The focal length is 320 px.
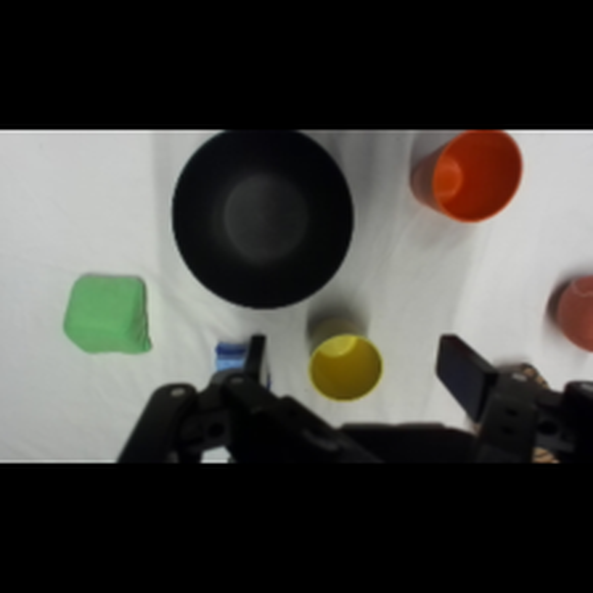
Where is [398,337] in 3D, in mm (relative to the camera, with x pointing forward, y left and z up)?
(417, -131, -48)

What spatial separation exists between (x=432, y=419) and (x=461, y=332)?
0.442 ft

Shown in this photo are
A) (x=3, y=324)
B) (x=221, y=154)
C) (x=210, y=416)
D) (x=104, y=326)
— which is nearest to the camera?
(x=210, y=416)

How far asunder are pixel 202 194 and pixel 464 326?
35.7cm

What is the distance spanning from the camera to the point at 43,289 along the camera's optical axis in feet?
1.28

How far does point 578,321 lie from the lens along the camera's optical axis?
36.2cm

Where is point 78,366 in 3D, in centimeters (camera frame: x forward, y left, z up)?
(42.0, 28.8, -8.7)

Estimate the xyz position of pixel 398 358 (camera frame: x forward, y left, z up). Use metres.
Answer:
(0.425, -0.134, -0.078)

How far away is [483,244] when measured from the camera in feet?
1.26

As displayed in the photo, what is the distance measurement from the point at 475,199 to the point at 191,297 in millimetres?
337

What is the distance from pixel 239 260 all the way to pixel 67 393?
0.30 m

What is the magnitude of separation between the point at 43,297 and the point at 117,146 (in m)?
0.21

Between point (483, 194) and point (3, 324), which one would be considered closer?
point (483, 194)

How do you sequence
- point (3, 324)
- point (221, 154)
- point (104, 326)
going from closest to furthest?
1. point (221, 154)
2. point (104, 326)
3. point (3, 324)

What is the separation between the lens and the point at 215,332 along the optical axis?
0.41m

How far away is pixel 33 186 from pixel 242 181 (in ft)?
0.76

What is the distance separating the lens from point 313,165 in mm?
319

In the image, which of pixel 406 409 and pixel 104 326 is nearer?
pixel 104 326

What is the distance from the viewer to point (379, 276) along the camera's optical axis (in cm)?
39.3

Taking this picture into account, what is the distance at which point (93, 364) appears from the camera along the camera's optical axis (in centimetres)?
42.0

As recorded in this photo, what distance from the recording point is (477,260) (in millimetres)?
390

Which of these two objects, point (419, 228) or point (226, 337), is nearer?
point (419, 228)

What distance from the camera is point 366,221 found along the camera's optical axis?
37.4cm
